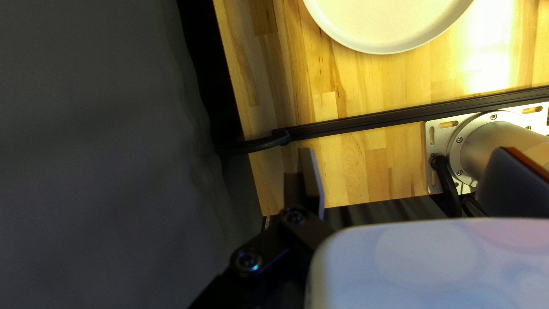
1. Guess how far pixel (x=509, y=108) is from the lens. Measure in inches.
Around 17.7 in
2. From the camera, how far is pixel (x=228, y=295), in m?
Around 0.087 m
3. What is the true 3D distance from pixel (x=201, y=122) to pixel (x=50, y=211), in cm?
Around 34.5 cm
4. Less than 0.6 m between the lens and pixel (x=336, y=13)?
Yep
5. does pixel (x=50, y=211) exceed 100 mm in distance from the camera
Yep
